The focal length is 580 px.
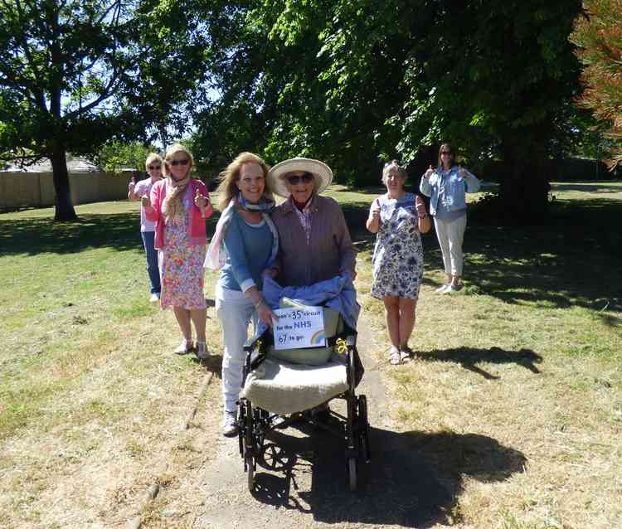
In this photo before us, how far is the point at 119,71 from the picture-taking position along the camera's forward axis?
75.9 ft

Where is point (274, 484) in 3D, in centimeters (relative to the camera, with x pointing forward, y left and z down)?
(360, 23, 138)

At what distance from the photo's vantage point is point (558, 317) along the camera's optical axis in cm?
691

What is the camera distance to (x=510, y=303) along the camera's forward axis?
7691 millimetres

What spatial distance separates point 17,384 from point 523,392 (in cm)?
451

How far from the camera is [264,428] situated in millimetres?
3758

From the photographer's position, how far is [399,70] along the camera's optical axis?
12.8m

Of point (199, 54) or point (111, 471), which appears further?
point (199, 54)

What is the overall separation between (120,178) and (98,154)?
1911 cm

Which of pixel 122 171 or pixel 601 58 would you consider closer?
pixel 601 58

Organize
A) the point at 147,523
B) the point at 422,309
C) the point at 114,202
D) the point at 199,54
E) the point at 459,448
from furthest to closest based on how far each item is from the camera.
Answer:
the point at 114,202
the point at 199,54
the point at 422,309
the point at 459,448
the point at 147,523

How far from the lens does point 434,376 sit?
17.1ft

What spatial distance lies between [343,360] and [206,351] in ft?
8.52

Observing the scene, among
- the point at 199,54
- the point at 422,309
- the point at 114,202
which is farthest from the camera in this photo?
the point at 114,202

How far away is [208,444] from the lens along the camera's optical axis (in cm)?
417

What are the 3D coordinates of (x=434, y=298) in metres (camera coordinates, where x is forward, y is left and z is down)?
(8.08, -1.73, 0.47)

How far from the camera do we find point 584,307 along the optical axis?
733 cm

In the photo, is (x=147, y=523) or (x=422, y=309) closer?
(x=147, y=523)

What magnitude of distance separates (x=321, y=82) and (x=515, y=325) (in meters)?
8.13

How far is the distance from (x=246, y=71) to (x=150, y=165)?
34.0ft

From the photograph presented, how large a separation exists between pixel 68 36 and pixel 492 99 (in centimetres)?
1861

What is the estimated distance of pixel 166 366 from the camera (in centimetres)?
567

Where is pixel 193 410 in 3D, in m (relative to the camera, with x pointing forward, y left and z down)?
(4.68, 0.96, 1.19)
